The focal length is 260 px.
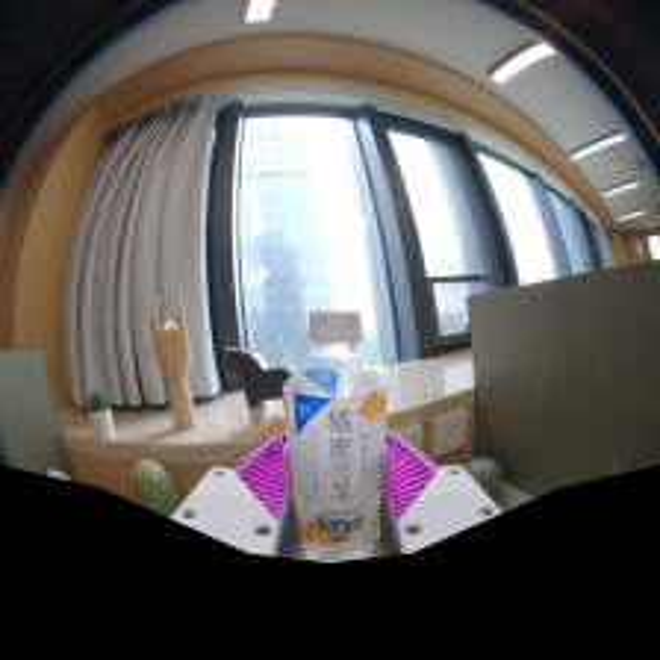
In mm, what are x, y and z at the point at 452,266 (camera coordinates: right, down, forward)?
(619, -319, 1188)

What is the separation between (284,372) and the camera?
1.493ft

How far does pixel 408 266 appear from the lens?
103.9 cm

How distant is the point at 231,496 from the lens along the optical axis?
7.7 centimetres

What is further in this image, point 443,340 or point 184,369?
point 443,340

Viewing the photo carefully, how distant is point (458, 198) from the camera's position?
4.104ft

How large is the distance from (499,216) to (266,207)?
1341 mm

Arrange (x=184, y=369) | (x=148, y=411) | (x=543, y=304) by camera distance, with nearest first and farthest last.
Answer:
(x=543, y=304) → (x=184, y=369) → (x=148, y=411)

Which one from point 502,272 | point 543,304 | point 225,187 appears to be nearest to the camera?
point 543,304

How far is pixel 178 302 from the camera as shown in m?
0.47

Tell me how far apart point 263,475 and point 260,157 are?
1324mm

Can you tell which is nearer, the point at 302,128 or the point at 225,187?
the point at 225,187

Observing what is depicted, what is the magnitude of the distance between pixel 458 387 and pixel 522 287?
0.864 feet

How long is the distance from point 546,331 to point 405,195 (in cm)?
100.1

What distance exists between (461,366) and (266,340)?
0.72 m

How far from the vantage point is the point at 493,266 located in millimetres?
1239

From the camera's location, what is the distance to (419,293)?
3.436 ft

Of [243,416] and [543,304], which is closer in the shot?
[543,304]

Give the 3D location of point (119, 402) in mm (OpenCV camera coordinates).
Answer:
(-622, 215, 535)

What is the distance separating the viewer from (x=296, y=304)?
3.436ft

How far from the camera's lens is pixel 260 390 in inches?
18.00

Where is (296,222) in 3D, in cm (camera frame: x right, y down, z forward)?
(-15.2, -46.9, 106.1)

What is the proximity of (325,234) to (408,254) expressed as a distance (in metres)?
0.37
